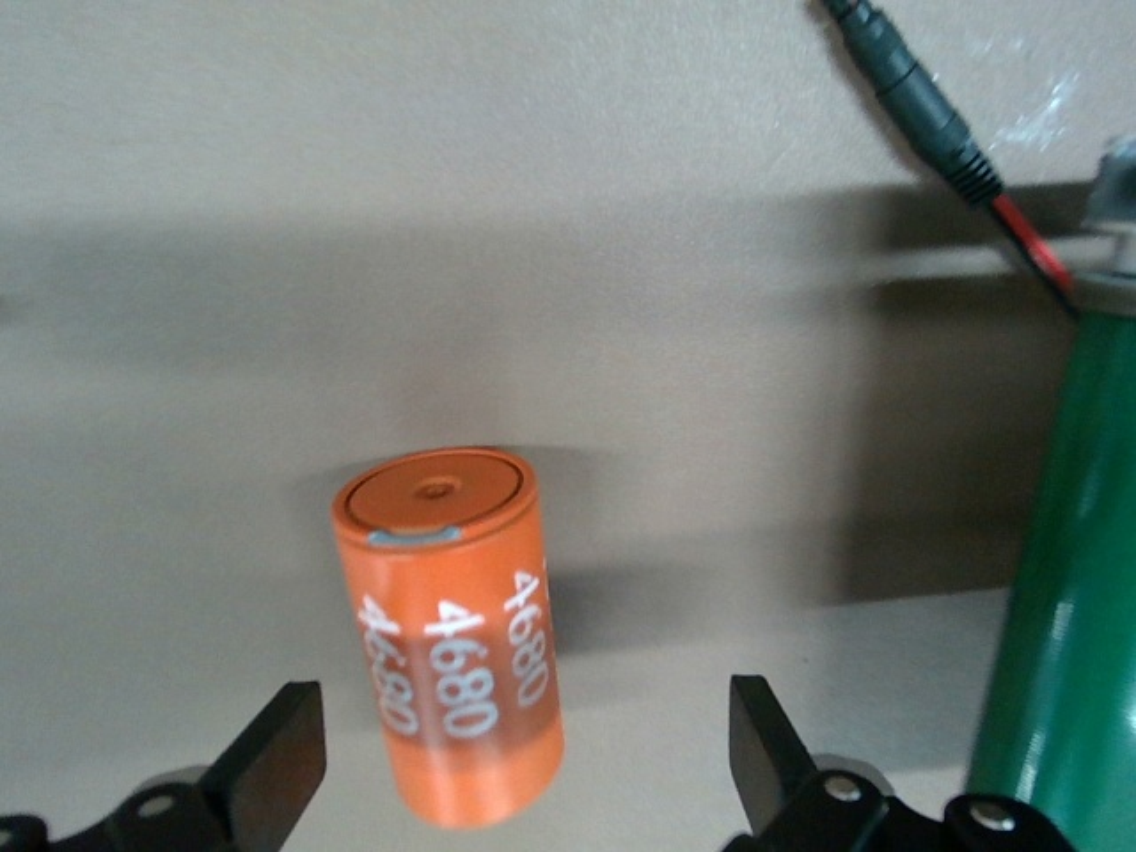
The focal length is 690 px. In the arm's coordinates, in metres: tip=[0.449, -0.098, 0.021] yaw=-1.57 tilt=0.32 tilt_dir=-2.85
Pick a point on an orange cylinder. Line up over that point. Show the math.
Orange cylinder: at (439, 540)
Spot straight below the gripper: (530, 693)
Error right in the image ≈ -0.017 m
Error up in the image ≈ 0.048 m
Image right, in the arm's axes = (cos(yaw), sin(yaw)) = (cos(-1.57), sin(-1.57)) = (0.001, -1.000)
Image up, in the arm's axes = (-sin(yaw), cos(yaw)) = (1.000, 0.001)
Move = error right · image right + error up · image up = -0.017 · (0.001, -1.000) + 0.048 · (1.000, 0.001) = (0.048, 0.017) m
Target = tip + move = (0.449, -0.098) + (0.048, 0.017) = (0.497, -0.081) m
Distance to move = √(0.048² + 0.017²) = 0.051 m
Lined up before moving (within 0.02 m)? 0.051 ≥ 0.02, so no
